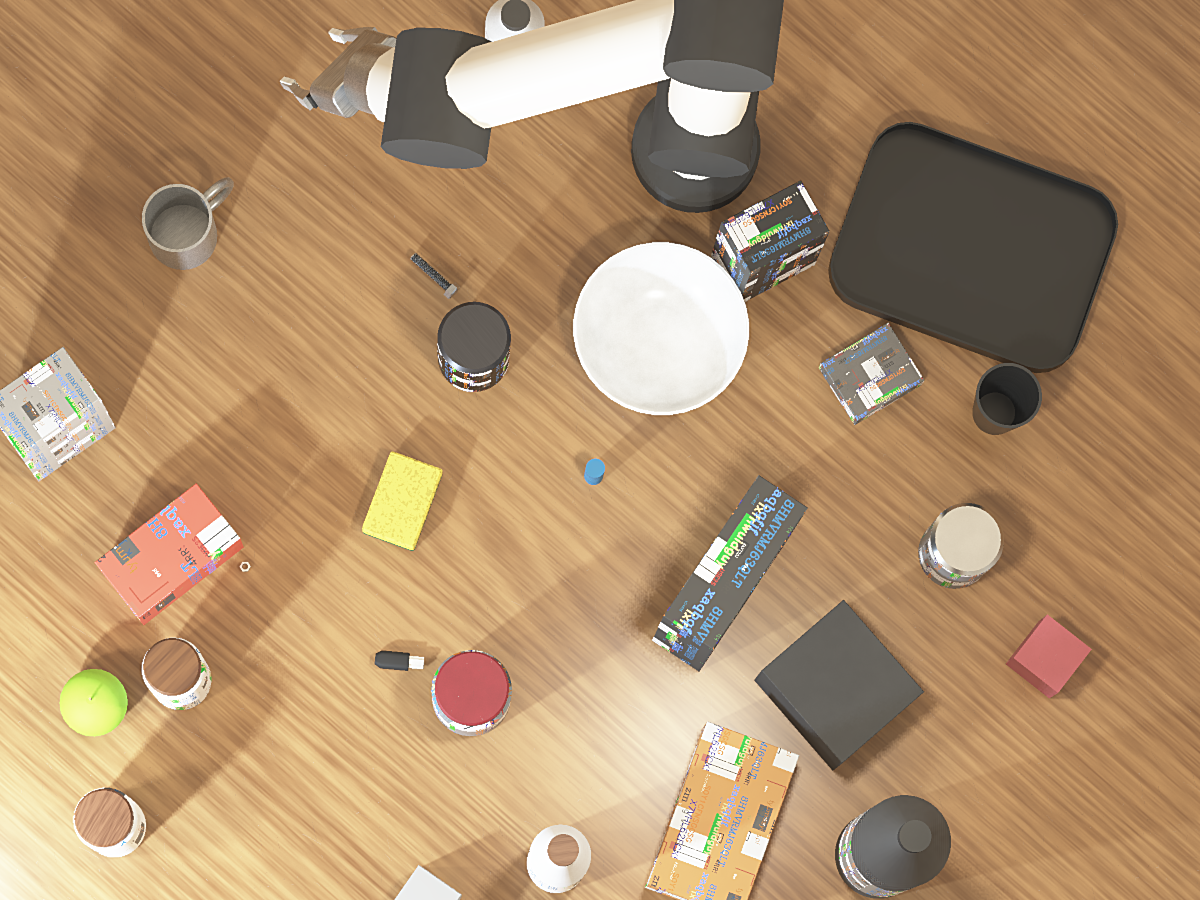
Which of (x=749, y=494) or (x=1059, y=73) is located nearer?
(x=749, y=494)

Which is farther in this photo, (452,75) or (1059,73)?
(1059,73)

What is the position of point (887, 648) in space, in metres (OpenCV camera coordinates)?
(0.295, 0.204, 3.810)

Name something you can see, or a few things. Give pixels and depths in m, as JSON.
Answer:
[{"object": "box", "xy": [169, 554], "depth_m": 3.728}]

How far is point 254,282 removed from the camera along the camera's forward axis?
3.847 meters

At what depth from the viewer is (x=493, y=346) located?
3734mm

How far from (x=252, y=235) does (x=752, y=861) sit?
82.8 cm

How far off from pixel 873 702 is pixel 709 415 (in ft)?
1.171

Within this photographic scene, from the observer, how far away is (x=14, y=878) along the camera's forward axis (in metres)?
3.737

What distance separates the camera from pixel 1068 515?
3840mm

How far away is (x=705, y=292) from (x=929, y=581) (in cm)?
37.7

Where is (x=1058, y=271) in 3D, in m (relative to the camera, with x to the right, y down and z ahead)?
(0.479, -0.186, 3.879)

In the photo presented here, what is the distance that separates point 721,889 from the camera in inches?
145.51

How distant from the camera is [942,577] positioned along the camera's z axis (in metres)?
3.770

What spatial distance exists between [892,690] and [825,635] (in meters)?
0.086

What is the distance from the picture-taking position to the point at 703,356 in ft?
12.617

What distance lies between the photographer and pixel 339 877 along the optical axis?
3.750 metres
